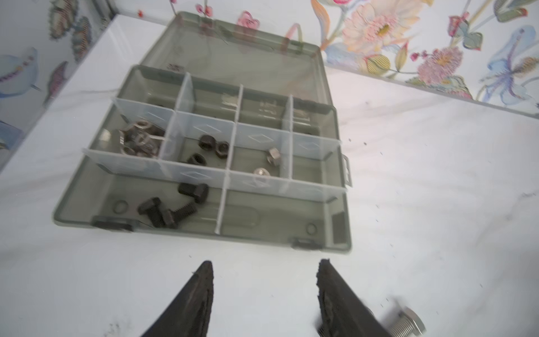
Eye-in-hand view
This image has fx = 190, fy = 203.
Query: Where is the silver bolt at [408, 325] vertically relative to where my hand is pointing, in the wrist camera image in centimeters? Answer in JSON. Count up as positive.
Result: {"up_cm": -16.5}
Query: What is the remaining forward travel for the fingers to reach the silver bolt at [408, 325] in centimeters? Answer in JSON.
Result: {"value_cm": 5.3}
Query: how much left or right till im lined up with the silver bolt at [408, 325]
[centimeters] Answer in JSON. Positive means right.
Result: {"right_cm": 16.5}
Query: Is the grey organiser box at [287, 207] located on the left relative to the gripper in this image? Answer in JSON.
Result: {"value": false}
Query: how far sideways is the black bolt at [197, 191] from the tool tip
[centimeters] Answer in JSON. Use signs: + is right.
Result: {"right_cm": -8.1}
